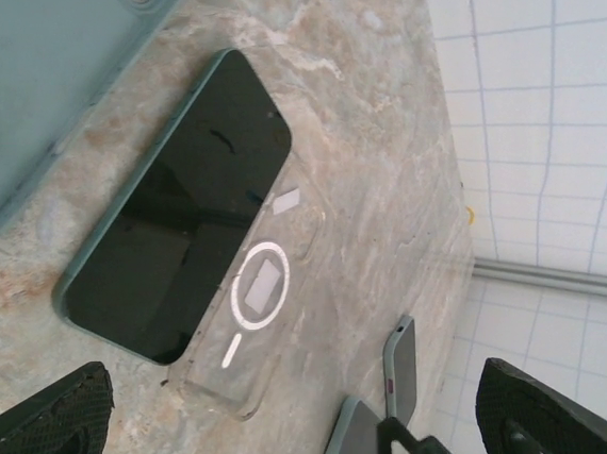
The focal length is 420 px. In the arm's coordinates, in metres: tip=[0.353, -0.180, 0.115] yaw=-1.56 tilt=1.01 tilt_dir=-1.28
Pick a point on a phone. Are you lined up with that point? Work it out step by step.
Phone: at (138, 285)
Going straight down, the gripper lands at: (63, 297)
Error right in the picture: about 0.030 m
Error up in the picture: about -0.004 m
Picture right, in the arm's axes = (cos(yaw), sin(yaw)) = (cos(-1.56), sin(-1.56)) = (0.011, -1.000)
Picture up, in the arm's axes = (-sin(yaw), cos(yaw)) = (1.000, 0.011)
Move = error right * picture right + error up * picture up = 0.030 * (0.011, -1.000) + (-0.004) * (1.000, 0.011) = (-0.004, -0.030) m
New position = tip + move = (0.353, -0.180) + (-0.004, -0.030) = (0.349, -0.210) m
Distance to move = sqrt((-0.004)^2 + (-0.030)^2) = 0.030 m
Lined up (within 0.02 m)? 0.030 >= 0.02, so no
